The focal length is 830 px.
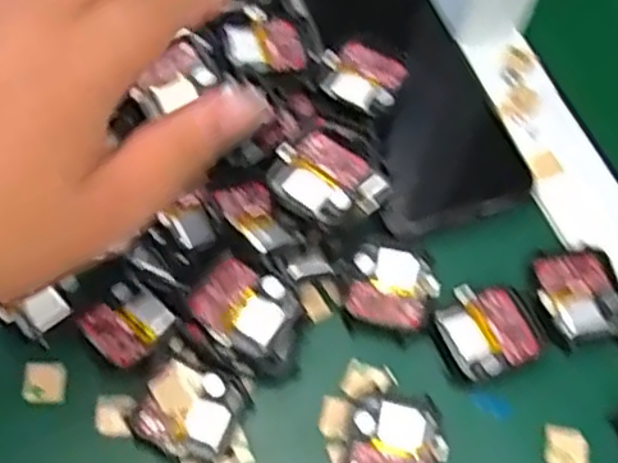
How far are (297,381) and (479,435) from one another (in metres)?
0.08

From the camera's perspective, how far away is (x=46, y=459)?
34.1 cm

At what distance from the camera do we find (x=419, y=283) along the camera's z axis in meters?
0.38

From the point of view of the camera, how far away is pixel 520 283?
378 millimetres

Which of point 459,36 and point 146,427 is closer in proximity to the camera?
point 146,427

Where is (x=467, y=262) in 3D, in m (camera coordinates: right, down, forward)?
(0.071, 0.014, 0.379)

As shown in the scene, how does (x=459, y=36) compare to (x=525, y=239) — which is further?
(x=459, y=36)

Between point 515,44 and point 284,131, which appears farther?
point 515,44

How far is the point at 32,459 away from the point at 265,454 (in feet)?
0.32

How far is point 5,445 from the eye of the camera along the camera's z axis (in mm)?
342

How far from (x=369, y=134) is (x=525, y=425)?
14.6cm

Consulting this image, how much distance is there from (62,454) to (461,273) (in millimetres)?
188

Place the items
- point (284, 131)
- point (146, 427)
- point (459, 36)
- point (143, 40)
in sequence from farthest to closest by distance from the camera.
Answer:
point (459, 36) > point (284, 131) > point (146, 427) > point (143, 40)

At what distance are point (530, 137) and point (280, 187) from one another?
0.14 meters

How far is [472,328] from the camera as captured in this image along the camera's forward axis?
367 millimetres

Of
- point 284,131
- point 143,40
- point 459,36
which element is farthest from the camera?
point 459,36

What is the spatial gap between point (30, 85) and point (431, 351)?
0.20 meters

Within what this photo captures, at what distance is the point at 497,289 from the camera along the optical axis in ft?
1.23

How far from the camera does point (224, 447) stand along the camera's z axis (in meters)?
0.34

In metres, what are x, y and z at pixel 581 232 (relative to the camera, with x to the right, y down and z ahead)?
(0.126, 0.000, 0.393)

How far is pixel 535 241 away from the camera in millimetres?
388

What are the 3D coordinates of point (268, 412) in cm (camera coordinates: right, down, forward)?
(-1.8, 7.7, 35.5)

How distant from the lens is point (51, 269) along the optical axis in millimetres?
283
